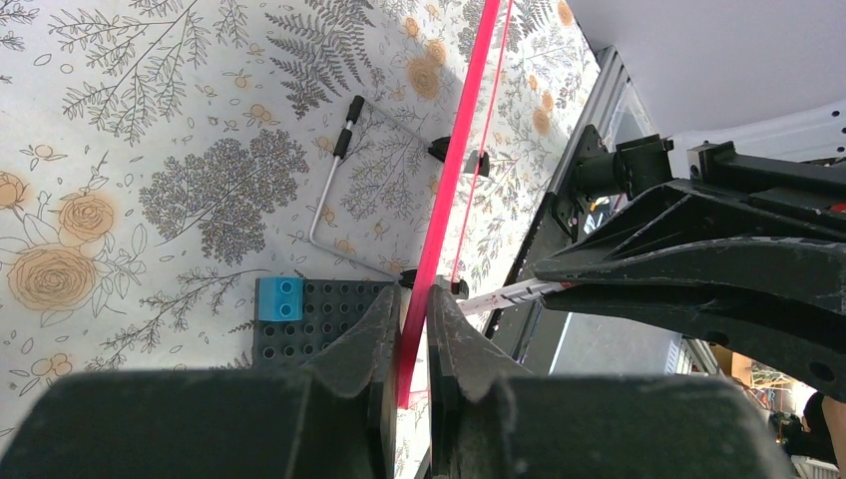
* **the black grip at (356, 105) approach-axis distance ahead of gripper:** 27.5 centimetres
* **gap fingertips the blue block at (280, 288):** 19.6 centimetres
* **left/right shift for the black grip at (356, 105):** Left 6.2 centimetres
